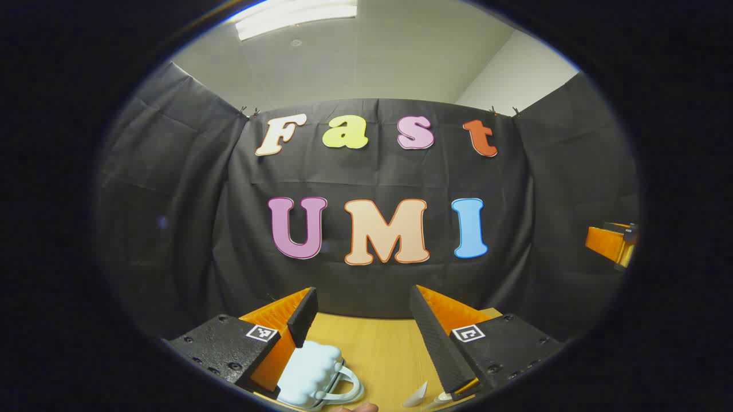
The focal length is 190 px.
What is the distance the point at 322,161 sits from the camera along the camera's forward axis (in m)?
0.813

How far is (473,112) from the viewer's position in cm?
82.1

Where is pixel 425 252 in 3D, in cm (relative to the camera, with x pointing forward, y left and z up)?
(71.5, -24.8, -20.1)

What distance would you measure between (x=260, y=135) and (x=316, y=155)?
44.5 centimetres

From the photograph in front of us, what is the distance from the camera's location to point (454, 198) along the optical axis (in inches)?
29.26

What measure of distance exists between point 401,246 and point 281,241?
1.733 ft

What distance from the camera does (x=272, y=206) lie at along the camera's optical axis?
0.784 m

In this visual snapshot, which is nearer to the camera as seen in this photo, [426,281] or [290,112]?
[426,281]

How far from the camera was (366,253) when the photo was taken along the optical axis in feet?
2.372

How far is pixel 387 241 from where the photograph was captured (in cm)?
72.3

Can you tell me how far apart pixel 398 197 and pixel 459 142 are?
1.535ft

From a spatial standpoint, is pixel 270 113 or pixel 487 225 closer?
pixel 487 225

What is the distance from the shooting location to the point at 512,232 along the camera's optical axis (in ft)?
2.274

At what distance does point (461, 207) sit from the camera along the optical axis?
72.6 cm

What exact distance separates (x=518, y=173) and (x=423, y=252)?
0.754m

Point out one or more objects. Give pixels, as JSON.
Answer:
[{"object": "wooden table", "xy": [383, 355]}, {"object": "small pale blue suitcase", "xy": [314, 378]}]

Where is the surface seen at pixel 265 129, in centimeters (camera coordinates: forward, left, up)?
(88.5, 60.3, 55.6)
